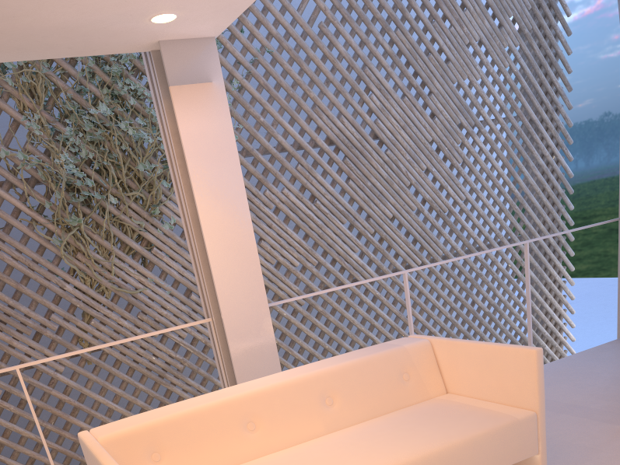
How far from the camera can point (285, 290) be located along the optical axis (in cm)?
387

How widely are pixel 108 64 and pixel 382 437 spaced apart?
2.57 metres

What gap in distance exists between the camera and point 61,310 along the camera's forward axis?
317 cm

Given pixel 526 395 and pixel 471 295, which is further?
pixel 471 295

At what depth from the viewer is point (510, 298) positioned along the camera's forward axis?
5.04 m

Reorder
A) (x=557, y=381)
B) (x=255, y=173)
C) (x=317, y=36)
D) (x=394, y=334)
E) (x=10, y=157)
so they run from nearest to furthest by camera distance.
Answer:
(x=557, y=381) → (x=10, y=157) → (x=255, y=173) → (x=317, y=36) → (x=394, y=334)

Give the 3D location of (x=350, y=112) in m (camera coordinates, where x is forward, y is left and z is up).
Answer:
(5.68, -0.31, 0.84)

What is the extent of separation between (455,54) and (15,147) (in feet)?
9.12

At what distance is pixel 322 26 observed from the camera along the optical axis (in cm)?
415

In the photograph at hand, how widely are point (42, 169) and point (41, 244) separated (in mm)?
313

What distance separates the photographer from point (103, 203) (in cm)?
335

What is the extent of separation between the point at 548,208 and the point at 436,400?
3.87 meters

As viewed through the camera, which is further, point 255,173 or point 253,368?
point 255,173

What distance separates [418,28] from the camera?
179 inches

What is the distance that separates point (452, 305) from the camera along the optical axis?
4.62 m

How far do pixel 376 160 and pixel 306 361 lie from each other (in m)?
1.26

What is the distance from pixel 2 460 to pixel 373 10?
3.17 metres

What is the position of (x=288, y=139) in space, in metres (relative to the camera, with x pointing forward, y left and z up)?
(5.42, 0.15, 0.62)

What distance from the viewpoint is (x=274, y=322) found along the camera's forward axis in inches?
150

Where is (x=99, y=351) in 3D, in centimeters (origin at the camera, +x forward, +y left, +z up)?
(461, 149, -79)

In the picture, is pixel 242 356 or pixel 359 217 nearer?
pixel 242 356

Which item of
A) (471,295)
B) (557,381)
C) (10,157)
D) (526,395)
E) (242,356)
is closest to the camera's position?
(526,395)

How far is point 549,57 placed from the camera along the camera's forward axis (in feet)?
17.2
